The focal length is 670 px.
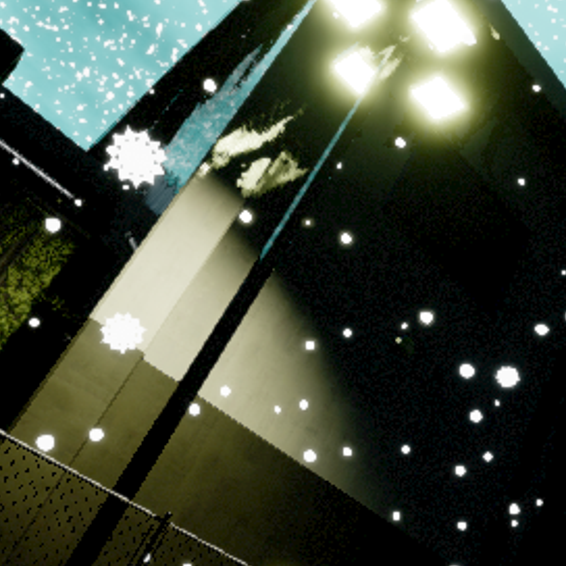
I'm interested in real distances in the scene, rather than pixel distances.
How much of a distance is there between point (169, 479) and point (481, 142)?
10181 millimetres

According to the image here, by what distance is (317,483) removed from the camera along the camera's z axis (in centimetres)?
1221

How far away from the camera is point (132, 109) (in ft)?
84.3

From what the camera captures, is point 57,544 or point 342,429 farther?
point 342,429

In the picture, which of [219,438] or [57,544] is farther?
[219,438]

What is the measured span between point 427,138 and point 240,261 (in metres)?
5.57

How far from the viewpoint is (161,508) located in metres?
10.7

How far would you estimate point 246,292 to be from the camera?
7612mm

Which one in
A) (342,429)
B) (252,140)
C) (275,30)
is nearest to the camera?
(252,140)

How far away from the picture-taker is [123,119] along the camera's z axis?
87.7 feet

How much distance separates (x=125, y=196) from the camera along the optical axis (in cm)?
2029

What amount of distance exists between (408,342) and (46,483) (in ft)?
23.6

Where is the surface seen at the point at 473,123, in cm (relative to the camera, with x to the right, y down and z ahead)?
(442, -365, 1516)

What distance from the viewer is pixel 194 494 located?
1105 centimetres

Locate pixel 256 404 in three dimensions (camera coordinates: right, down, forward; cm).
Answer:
(-42, 216, 1178)

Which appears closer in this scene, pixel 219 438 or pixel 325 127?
pixel 219 438

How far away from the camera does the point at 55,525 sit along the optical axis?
9.97m

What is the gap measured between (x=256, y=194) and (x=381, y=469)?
5878mm

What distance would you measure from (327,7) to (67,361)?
8.00 m

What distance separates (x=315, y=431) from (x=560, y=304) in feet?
25.9

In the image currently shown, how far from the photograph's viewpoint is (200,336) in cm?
1140

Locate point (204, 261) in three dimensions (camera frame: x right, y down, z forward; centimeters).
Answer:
(-122, -34, 1105)

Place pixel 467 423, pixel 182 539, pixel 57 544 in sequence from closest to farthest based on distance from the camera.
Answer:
1. pixel 57 544
2. pixel 182 539
3. pixel 467 423
